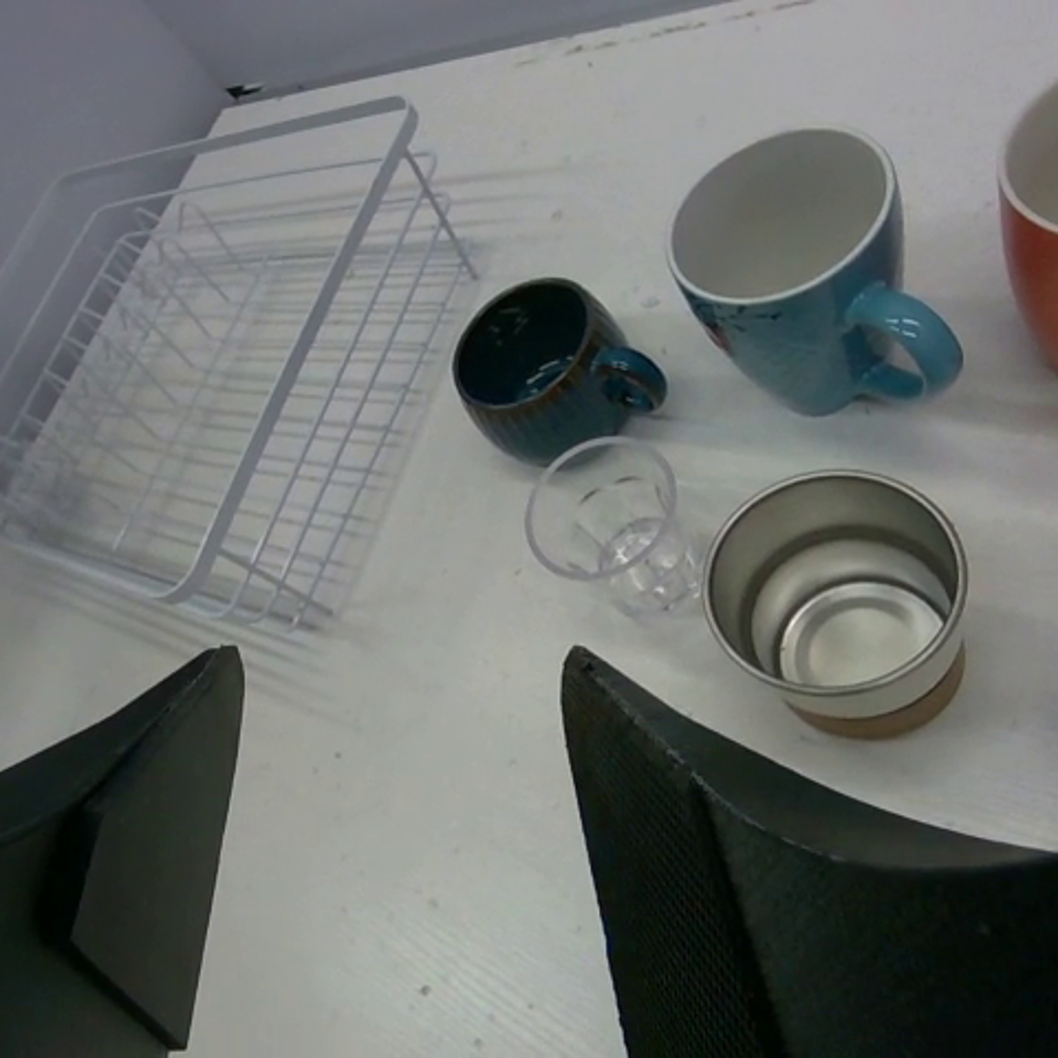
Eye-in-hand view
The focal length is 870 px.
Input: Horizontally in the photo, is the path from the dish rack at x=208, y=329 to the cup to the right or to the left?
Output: Right.
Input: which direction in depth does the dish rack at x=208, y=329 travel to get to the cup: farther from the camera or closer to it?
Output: Closer.
